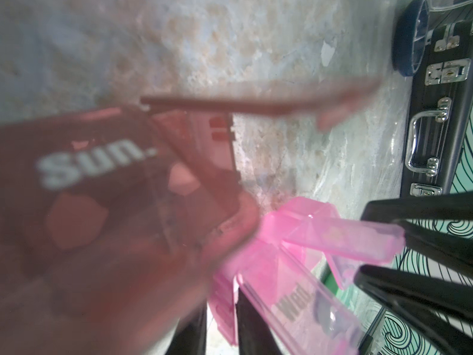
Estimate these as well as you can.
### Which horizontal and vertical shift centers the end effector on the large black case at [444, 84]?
right: 32.3 centimetres / up: 7.1 centimetres

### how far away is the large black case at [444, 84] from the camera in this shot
about 28.9 centimetres

